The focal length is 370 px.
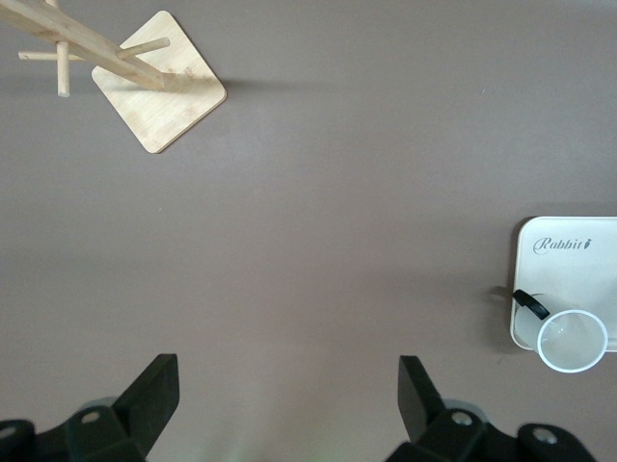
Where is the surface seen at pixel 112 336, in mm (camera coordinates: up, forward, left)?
(-181, 663, 356)

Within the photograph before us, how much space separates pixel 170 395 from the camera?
143 mm

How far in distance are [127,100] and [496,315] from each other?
69.1cm

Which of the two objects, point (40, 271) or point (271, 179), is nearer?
point (271, 179)

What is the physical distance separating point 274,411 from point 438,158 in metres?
0.52

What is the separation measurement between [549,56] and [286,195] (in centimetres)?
44.7

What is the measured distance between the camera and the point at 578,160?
0.57 metres

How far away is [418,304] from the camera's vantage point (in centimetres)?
62.0

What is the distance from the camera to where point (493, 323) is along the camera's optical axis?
617mm

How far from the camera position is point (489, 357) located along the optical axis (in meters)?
0.63

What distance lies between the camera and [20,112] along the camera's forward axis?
61.1 cm

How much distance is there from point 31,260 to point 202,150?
0.37 metres

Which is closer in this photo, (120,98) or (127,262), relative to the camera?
(120,98)

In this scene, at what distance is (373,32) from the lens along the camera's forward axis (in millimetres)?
560

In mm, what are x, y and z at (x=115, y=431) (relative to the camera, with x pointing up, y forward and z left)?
(-52, 98, 52)

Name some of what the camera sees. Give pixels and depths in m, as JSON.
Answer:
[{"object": "cup", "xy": [570, 342], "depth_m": 0.571}, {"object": "tray", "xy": [568, 255], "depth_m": 0.590}]

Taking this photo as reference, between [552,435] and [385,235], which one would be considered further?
[385,235]

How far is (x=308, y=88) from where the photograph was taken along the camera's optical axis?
578 mm
